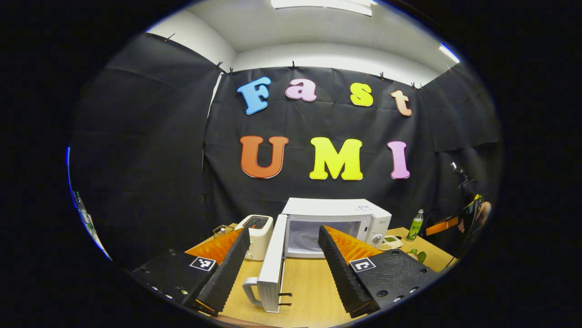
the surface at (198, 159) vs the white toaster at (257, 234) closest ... the white toaster at (257, 234)
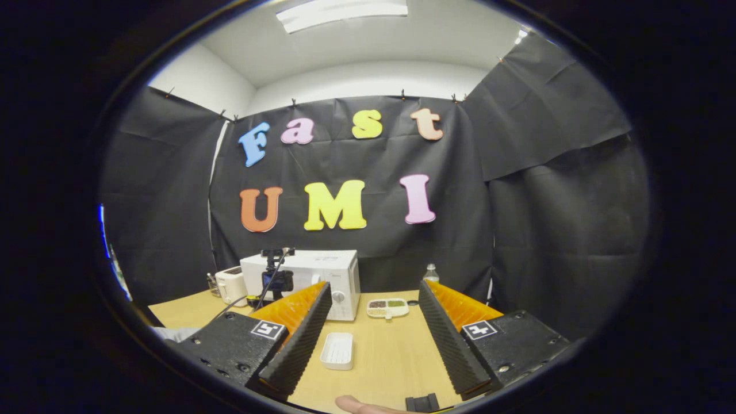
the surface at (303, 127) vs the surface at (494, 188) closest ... the surface at (494, 188)
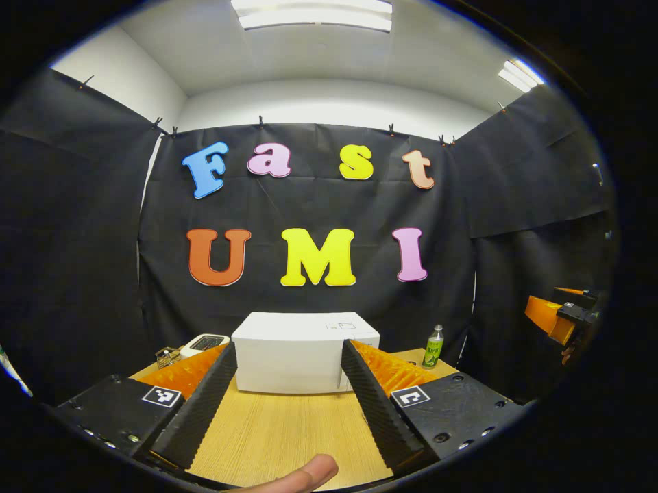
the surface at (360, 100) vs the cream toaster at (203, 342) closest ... the cream toaster at (203, 342)
